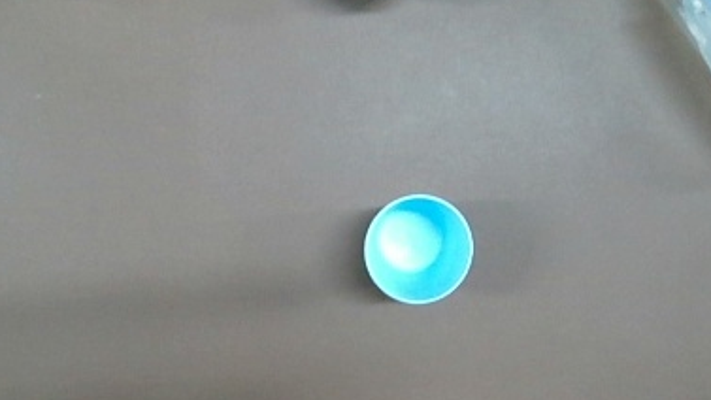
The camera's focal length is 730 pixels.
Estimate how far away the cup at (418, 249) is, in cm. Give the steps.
Real size ≈ 8.2 cm
Endpoints: (418, 195), (418, 304)
Apparent size = 304 − 195 = 109 px
Distance = focal length × real size / apparent size = 730 × 8.2 / 109 = 54.9 cm
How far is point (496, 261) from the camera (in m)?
0.59
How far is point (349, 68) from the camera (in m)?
0.56
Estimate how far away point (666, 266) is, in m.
0.59
